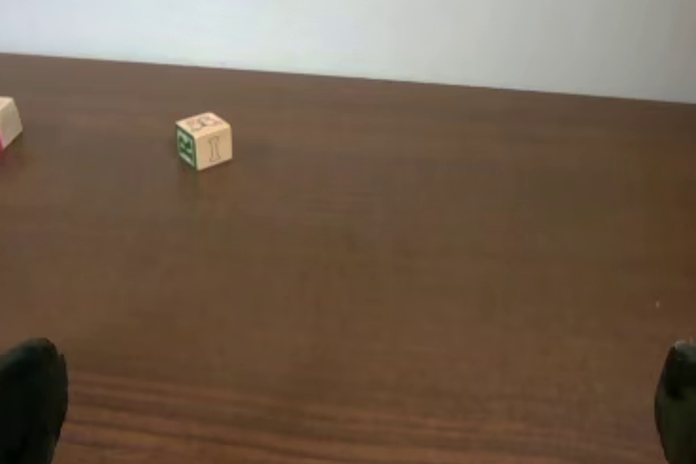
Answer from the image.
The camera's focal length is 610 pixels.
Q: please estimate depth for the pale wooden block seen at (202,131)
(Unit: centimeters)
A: 45.3 centimetres.
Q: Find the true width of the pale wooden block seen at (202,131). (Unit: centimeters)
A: 3.9 centimetres.
